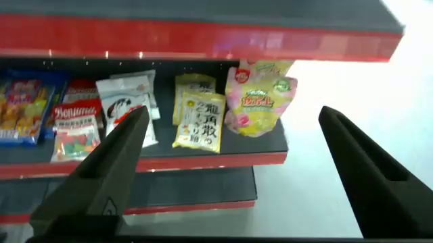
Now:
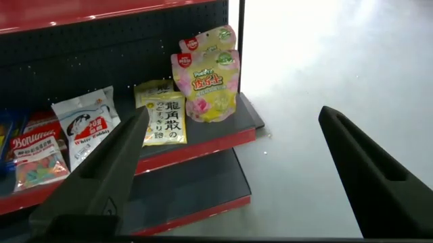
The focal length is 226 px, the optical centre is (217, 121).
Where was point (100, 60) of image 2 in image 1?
hidden
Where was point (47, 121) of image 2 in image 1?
[86, 94]
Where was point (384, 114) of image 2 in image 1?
[402, 150]
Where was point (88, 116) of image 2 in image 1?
[129, 101]
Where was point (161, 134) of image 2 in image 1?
[197, 138]
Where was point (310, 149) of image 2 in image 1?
[320, 167]
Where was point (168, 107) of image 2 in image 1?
[208, 110]
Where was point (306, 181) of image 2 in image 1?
[309, 197]
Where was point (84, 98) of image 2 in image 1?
[128, 80]
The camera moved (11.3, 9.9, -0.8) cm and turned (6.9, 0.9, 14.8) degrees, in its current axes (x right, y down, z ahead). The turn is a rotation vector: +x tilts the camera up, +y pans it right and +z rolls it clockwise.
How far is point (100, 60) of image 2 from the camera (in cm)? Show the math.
Same point in image 1: hidden, so can't triangulate
Estimated depth ≈ 67.6 cm
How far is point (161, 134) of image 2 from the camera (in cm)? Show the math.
Same point in image 1: (197, 138)
Lens distortion: small
With the camera's turn undone = (197, 138) rotated by (-6.9, -0.9, -14.8) degrees = (202, 171)
Parallax in x = 202 - 161 = 41 px
Pixels from centre = 202 - 217 = -15 px
Depth = (focal length × move right - pixels from centre × move ahead) / parallax = (226 × 11.3 - (-15) × (-0.8)) / 41 = (2553.8 - 12) / 41 = 2541.8 / 41 = 62.0 cm
